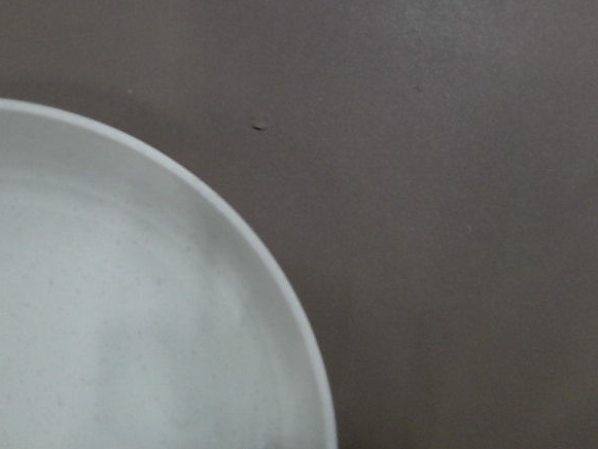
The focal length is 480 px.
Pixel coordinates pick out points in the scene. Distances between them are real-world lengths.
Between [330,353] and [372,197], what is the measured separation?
0.05 meters

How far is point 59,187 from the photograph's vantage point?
0.483 ft

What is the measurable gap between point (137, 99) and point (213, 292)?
0.238 ft

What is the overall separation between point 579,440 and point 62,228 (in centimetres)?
17.8

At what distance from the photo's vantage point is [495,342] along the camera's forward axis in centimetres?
15.5

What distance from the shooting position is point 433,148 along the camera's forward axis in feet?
0.52

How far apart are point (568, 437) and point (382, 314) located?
70 millimetres

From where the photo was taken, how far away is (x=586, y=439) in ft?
0.50

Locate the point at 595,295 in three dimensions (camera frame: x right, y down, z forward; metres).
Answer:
(0.095, 0.023, 0.153)

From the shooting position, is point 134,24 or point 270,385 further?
point 134,24

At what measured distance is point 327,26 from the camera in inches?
6.32

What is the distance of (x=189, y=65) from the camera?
0.533 ft

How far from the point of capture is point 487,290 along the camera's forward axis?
6.11 inches

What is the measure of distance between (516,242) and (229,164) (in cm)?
9.8

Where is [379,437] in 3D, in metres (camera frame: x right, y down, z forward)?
(0.026, 0.069, 0.155)

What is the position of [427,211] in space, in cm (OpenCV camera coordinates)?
(4.2, -0.4, 15.7)

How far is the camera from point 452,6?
15.9 centimetres

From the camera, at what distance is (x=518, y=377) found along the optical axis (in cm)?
15.4

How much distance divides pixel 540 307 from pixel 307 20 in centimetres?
12.2
